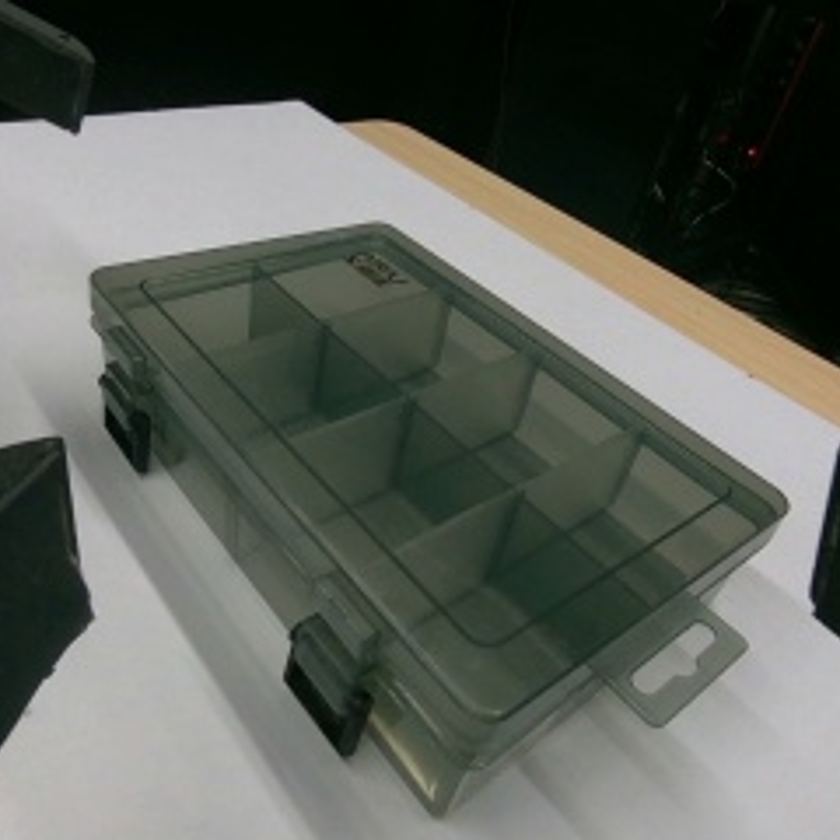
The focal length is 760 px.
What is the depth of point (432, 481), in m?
0.248
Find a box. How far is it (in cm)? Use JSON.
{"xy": [488, 530], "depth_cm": 21.7}
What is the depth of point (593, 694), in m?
0.213
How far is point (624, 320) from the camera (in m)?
0.393
